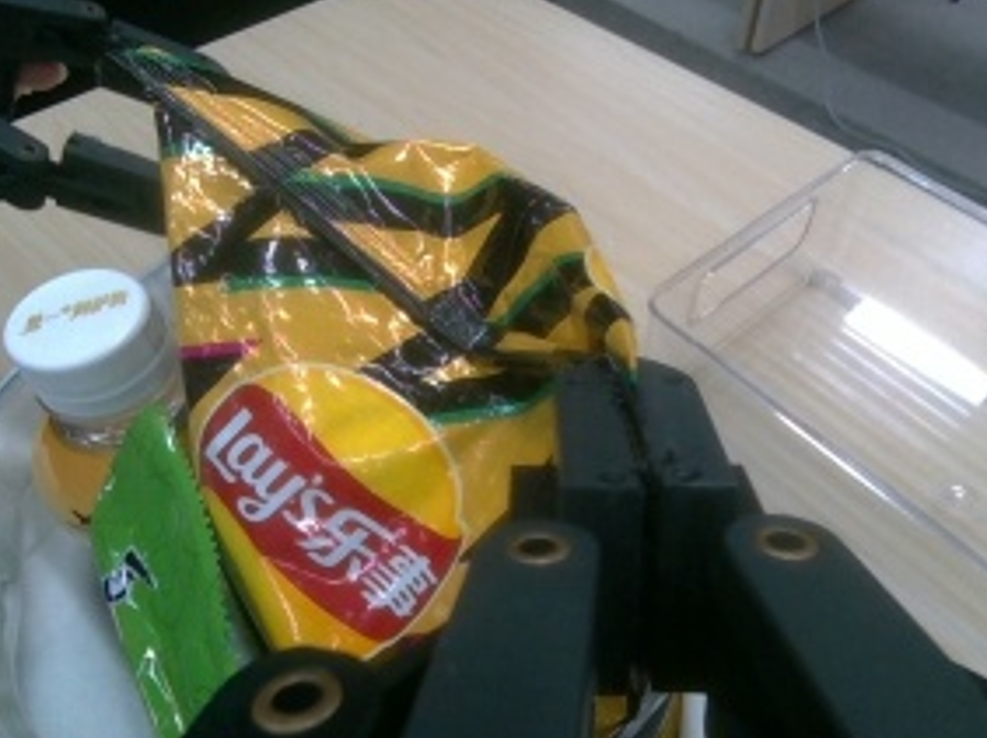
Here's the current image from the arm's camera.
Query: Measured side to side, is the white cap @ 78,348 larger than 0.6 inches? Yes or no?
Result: yes
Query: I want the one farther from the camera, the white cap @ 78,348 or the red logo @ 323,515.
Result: the white cap
